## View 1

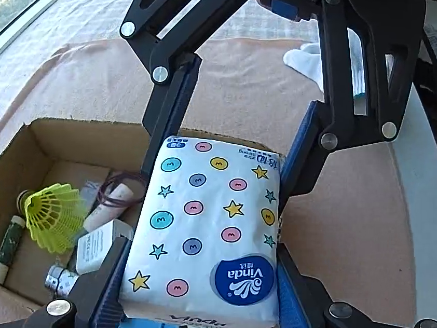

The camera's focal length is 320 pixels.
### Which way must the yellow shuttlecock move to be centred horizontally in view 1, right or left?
right

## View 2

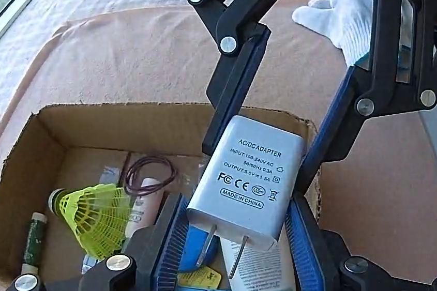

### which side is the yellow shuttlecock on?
left

